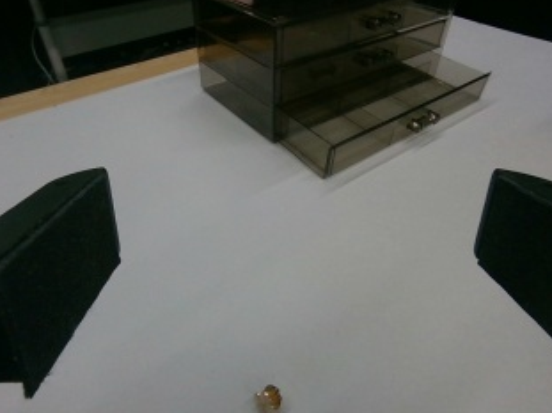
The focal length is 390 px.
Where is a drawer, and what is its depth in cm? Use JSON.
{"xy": [284, 38], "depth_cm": 29.4}
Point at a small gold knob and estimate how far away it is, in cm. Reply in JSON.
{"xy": [268, 396], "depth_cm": 18.0}
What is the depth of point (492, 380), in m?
0.195
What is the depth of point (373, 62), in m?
0.370
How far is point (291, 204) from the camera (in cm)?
29.2
